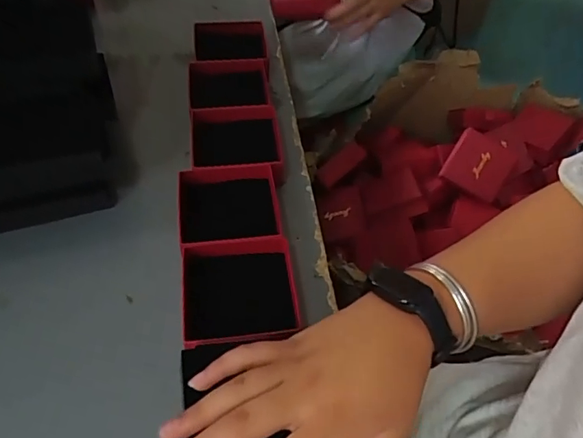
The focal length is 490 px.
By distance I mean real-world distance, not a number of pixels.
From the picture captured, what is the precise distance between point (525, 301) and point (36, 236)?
40.2 centimetres

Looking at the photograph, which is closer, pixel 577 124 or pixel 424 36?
pixel 577 124

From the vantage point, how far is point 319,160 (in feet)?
2.607

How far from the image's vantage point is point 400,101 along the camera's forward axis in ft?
3.043

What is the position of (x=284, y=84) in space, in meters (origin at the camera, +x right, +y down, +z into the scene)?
(-0.009, -0.165, 0.601)

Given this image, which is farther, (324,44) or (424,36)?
(424,36)

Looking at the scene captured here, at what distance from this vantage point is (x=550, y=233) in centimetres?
33.5

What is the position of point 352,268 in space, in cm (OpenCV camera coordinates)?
(7.6, 6.2, 61.0)

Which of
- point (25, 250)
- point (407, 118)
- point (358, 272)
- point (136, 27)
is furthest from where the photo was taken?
point (407, 118)

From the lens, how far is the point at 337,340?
11.27 inches

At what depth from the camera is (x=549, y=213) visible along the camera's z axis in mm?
349

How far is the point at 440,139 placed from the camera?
968mm

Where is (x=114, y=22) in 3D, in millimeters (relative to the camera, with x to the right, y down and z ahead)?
(-258, -286, 711)

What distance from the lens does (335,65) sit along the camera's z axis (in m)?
0.893

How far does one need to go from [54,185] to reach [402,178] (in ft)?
1.766

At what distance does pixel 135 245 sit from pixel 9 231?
0.111 m

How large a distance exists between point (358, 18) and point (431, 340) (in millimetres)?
525

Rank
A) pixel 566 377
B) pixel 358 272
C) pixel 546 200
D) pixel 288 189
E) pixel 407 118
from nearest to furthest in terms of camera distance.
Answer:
pixel 566 377 → pixel 546 200 → pixel 288 189 → pixel 358 272 → pixel 407 118

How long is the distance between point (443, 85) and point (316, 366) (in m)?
0.814

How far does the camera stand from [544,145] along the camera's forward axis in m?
0.859

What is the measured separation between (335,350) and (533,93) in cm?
85.5

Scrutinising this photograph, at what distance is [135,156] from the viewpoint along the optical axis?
0.508 meters
